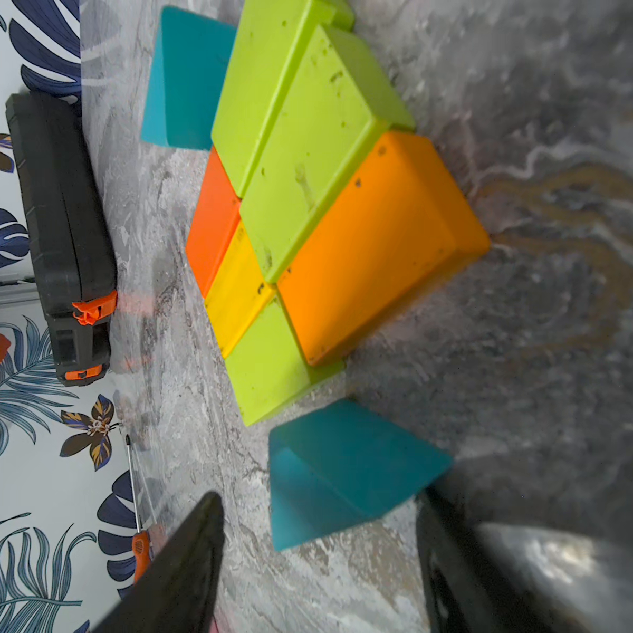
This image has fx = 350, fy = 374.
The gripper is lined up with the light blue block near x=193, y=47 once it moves 48 mm to the left and 110 mm up.
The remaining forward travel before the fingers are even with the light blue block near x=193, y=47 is 90 mm.
